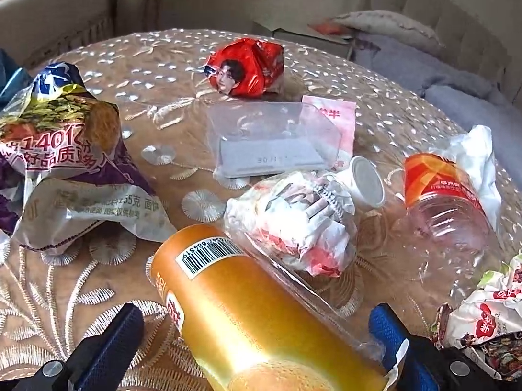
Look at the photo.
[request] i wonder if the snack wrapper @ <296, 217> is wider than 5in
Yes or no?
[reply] No
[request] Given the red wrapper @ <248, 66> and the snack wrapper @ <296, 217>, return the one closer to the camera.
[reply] The nearer one is the snack wrapper.
